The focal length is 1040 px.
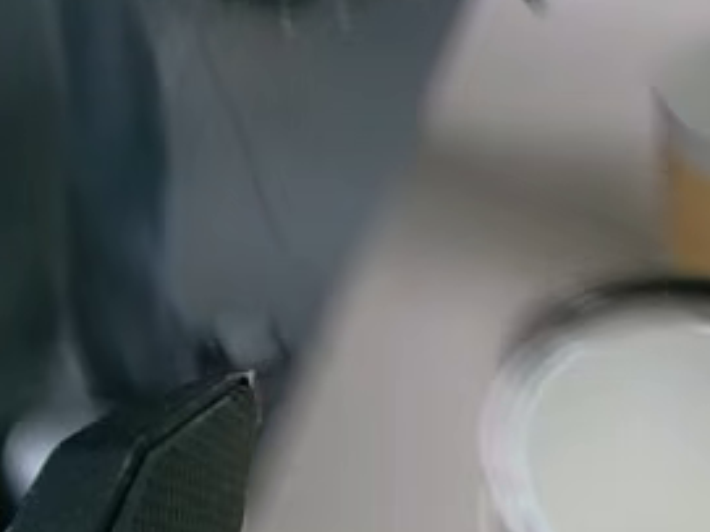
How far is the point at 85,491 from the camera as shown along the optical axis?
75mm

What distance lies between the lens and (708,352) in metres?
0.211

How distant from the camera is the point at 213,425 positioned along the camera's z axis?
9.3 centimetres

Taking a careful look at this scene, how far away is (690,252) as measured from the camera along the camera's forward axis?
0.364m

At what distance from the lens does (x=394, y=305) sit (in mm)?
390

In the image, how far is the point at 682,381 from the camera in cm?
21.4

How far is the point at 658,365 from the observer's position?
0.214m

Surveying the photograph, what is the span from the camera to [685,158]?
0.331 metres

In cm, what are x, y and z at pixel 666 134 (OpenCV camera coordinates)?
(10.3, -4.3, 33.4)

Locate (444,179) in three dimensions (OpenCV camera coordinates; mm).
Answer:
(39, -36, 442)

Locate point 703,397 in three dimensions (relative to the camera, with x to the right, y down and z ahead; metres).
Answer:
(0.075, 0.028, 0.214)

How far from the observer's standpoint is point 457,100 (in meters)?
0.485
